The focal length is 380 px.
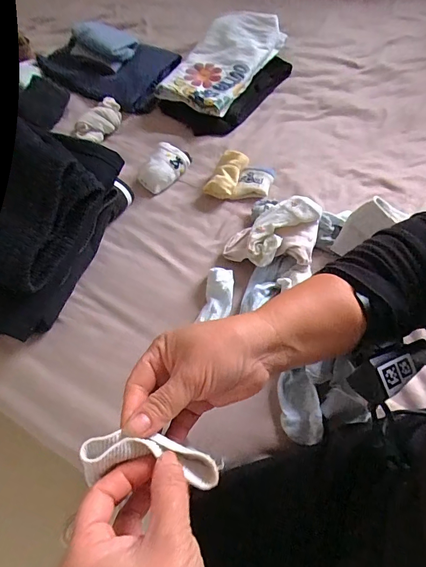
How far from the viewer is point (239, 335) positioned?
261mm

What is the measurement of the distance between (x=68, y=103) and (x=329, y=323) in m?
0.65

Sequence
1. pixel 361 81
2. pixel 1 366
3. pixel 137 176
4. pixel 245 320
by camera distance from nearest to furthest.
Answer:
pixel 245 320 < pixel 1 366 < pixel 137 176 < pixel 361 81

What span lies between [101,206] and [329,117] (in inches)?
17.11

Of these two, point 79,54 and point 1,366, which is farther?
point 79,54

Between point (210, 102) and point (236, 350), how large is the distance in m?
0.52

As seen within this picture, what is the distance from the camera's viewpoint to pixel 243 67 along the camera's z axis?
0.66 meters

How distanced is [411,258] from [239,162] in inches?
13.76

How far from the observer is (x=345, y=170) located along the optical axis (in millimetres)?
634

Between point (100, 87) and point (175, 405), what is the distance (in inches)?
26.68

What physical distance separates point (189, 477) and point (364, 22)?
0.88 meters

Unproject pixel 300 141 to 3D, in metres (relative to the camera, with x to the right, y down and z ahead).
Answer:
(0.151, -0.245, 0.649)

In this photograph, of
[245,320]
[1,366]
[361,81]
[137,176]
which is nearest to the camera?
[245,320]

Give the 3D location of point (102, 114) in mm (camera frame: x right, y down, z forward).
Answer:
(-192, -294, 654)

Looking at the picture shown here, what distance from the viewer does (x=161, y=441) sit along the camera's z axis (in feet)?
0.80

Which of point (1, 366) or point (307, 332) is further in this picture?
point (1, 366)

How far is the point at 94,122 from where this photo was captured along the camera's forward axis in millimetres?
652

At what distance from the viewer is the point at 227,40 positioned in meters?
0.69

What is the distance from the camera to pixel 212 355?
251 millimetres

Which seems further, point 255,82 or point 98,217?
point 255,82

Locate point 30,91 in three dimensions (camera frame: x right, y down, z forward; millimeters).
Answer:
(-323, -339, 665)

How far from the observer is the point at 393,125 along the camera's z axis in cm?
66.1

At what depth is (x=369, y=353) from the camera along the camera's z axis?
0.997 ft
